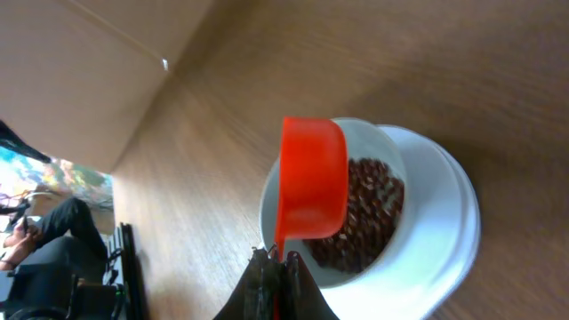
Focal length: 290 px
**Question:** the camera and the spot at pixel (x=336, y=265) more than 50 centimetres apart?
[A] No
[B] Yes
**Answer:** [A]

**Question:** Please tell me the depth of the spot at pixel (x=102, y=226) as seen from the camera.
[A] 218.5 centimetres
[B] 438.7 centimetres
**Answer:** [A]

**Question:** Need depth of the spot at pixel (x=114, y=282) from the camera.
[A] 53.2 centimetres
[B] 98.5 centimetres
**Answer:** [A]

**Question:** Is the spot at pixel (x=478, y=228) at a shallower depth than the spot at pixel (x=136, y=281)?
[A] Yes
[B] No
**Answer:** [A]

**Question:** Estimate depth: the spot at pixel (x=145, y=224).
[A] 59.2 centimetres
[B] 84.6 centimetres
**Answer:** [A]

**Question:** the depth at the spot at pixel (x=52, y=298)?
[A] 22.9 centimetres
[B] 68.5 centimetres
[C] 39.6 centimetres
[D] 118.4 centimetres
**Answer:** [C]

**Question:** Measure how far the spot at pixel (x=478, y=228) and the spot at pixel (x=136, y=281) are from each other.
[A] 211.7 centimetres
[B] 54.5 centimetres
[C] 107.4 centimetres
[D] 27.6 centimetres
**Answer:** [B]

